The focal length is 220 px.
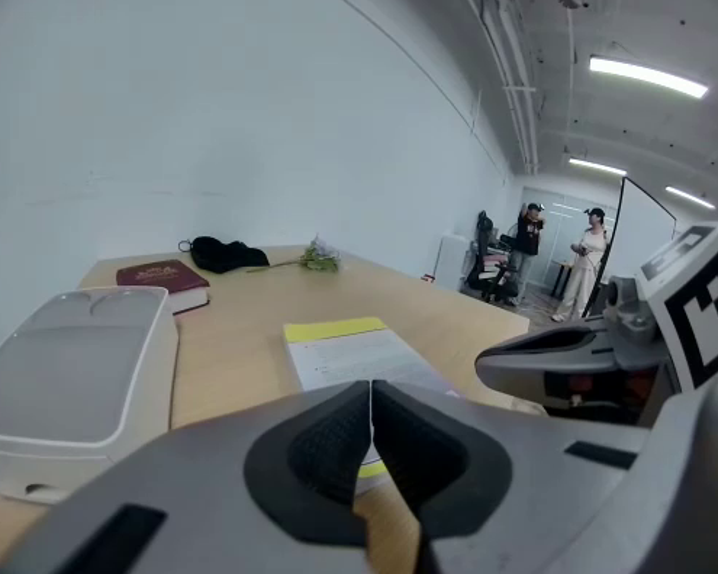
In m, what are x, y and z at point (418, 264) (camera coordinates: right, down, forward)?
(0.592, -0.222, 2.123)

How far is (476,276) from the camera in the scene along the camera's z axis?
2352mm

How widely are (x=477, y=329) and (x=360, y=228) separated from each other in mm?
1058

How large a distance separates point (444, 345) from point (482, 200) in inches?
137.71

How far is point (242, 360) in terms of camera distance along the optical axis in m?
0.284

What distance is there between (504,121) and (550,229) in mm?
2614

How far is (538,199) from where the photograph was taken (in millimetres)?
3942

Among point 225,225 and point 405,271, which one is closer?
point 225,225

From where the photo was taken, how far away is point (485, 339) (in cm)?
43.3

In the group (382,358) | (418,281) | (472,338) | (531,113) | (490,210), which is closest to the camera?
(382,358)

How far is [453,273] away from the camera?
2.402 metres

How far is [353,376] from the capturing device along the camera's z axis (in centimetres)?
27.2

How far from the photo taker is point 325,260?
2.360 feet

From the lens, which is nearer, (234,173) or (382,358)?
(382,358)

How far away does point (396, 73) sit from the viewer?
108.3 cm

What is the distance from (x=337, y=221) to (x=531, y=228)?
3029 mm

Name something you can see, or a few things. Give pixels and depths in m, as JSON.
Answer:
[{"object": "book", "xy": [340, 350], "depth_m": 0.317}]

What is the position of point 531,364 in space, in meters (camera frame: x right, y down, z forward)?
(0.106, 0.050, 0.111)
